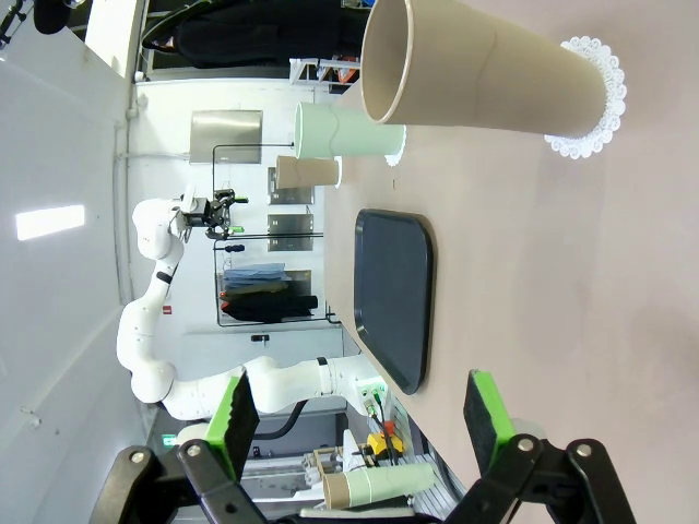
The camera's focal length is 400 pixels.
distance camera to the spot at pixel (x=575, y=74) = 0.20 meters
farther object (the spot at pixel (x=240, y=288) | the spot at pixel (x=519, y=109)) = the spot at pixel (x=240, y=288)
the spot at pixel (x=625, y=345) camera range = 0.22 meters
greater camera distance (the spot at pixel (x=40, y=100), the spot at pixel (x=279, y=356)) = the spot at pixel (x=279, y=356)
